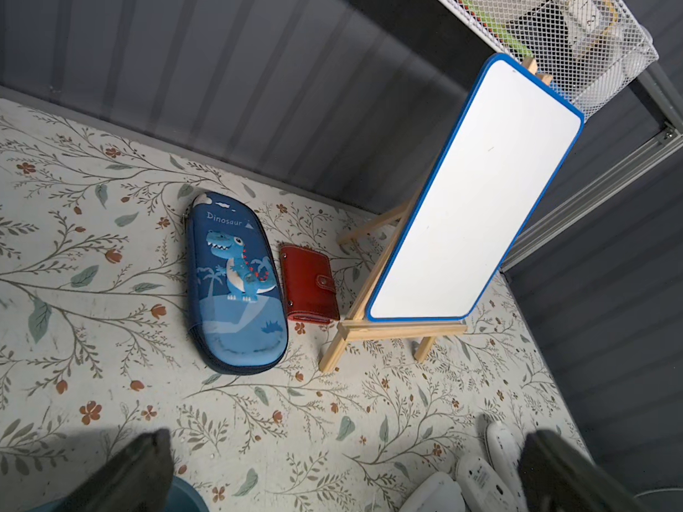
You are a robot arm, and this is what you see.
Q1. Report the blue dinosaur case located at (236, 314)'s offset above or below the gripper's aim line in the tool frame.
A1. 6.4 in down

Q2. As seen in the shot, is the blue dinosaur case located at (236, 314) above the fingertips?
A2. yes

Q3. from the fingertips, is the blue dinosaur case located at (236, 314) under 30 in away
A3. yes

